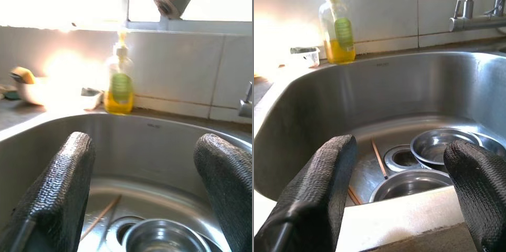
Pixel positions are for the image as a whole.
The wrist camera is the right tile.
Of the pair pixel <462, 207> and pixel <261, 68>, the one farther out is pixel <261, 68>.
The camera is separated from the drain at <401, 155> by 20.1 inches.
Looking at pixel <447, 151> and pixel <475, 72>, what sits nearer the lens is pixel <447, 151>.
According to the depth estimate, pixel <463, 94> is 20.8 inches from the camera.
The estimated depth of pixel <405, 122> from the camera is 23.2 inches.
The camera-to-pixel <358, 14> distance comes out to 21.0 inches.
